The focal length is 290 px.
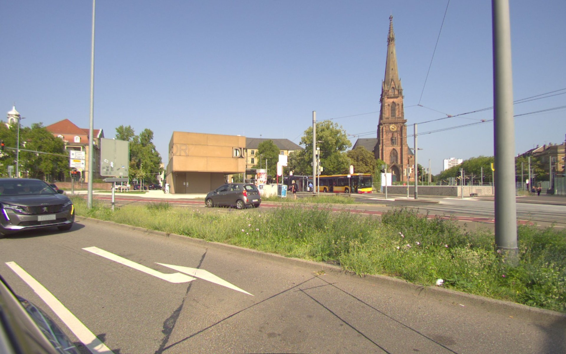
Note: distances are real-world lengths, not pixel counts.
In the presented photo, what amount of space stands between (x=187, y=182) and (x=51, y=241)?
107 ft

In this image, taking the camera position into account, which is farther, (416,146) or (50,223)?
(416,146)

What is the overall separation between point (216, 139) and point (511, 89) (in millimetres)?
35206

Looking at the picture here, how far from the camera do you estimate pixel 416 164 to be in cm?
2832

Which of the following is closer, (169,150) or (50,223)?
(50,223)

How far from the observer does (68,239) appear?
7600 millimetres

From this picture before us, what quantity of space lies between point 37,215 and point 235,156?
30537 mm

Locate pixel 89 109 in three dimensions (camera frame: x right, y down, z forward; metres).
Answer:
(-9.34, -3.22, 14.52)

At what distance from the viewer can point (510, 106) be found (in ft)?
15.3

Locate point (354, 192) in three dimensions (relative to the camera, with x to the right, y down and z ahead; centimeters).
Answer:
(1083, 224, 4208)

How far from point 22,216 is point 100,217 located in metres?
2.82

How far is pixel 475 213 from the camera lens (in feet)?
49.7

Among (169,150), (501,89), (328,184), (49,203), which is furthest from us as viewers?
(328,184)

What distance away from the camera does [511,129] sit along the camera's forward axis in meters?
4.72

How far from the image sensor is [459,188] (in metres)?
37.8

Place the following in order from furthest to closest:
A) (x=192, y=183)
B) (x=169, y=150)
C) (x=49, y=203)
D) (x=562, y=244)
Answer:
(x=169, y=150)
(x=192, y=183)
(x=49, y=203)
(x=562, y=244)

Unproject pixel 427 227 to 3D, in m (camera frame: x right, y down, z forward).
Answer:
(3.22, 1.09, 6.39)

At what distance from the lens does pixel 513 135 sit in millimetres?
4649

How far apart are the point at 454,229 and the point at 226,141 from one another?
34480 millimetres

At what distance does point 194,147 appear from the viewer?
36.6 meters

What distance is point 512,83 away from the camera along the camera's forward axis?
4.78 metres

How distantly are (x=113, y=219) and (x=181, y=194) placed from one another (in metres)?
30.8
